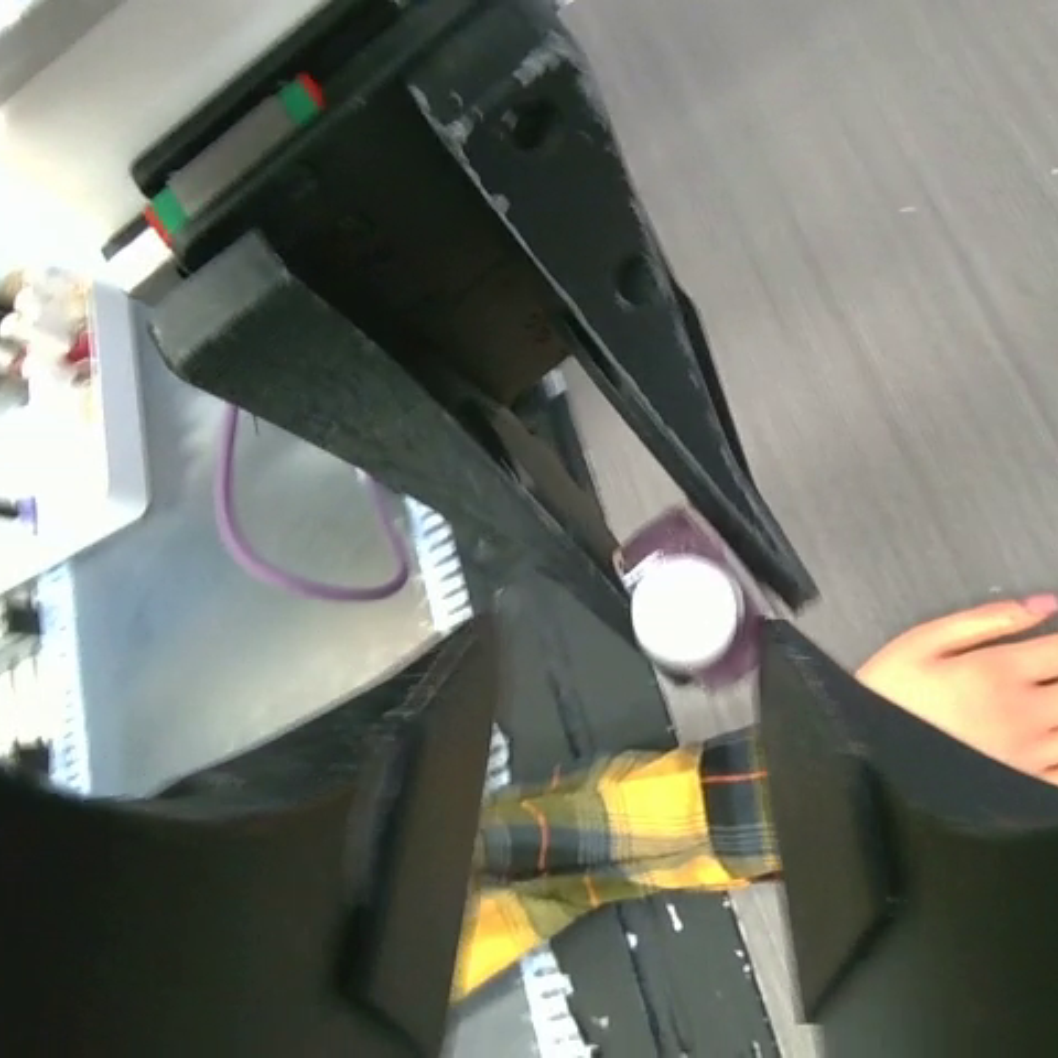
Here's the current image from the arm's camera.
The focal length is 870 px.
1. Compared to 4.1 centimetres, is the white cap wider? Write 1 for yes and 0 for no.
0
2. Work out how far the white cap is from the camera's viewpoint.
approx. 12.8 centimetres
